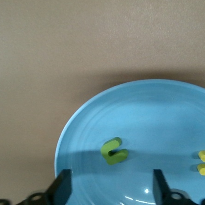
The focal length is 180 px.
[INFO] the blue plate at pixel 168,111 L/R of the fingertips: right
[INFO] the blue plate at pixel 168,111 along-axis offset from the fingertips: 0.7 cm
